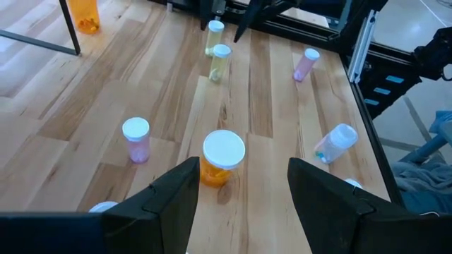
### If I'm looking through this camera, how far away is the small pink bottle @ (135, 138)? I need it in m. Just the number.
0.232

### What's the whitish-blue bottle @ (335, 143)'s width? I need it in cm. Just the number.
3.4

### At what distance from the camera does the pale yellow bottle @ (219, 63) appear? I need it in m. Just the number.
0.362

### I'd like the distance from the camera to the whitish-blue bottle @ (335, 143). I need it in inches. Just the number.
12.1

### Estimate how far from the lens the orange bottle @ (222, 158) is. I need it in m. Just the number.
0.234

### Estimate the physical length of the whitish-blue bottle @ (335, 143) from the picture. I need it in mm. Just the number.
66

